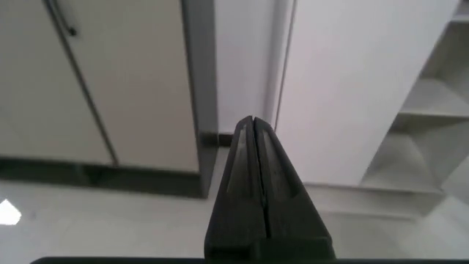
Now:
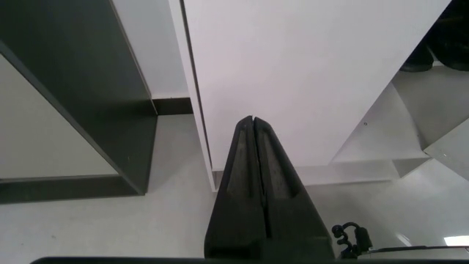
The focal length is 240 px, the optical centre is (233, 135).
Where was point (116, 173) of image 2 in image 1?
[198, 171]
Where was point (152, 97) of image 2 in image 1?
[219, 131]
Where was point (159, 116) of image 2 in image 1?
[219, 147]
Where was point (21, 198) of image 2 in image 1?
[114, 190]
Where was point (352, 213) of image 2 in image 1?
[379, 240]
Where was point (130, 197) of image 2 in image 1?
[194, 202]
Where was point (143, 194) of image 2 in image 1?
[205, 198]
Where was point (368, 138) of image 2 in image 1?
[390, 173]
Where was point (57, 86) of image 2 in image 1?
[194, 100]
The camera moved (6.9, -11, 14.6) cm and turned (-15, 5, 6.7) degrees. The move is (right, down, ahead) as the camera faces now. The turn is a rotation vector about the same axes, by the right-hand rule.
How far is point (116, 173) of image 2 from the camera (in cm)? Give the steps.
Match in image 1: (198, 171)
Lens distortion: small
With the camera's turn undone = (198, 171) rotated by (15, -5, -6.7) degrees = (177, 113)
Disparity in x = 177 - 116 = 61 px
Pixels from centre = 177 - 233 = -56 px
Depth = (focal length * move right - pixels from centre * move ahead) / disparity = (240 * 6.9 - (-56) * 14.6) / 61 = (1656 - (-817.6)) / 61 = 2473.6 / 61 = 40.6 cm
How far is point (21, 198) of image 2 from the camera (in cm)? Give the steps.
Match in image 1: (114, 190)
Lens distortion: small
With the camera's turn undone = (114, 190) rotated by (15, -5, -6.7) degrees = (95, 142)
Disparity in x = 95 - 21 = 74 px
Pixels from centre = 95 - 233 = -138 px
Depth = (focal length * move right - pixels from centre * move ahead) / disparity = (240 * 6.9 - (-138) * 14.6) / 74 = (1656 - (-2014.8)) / 74 = 3670.8 / 74 = 49.6 cm
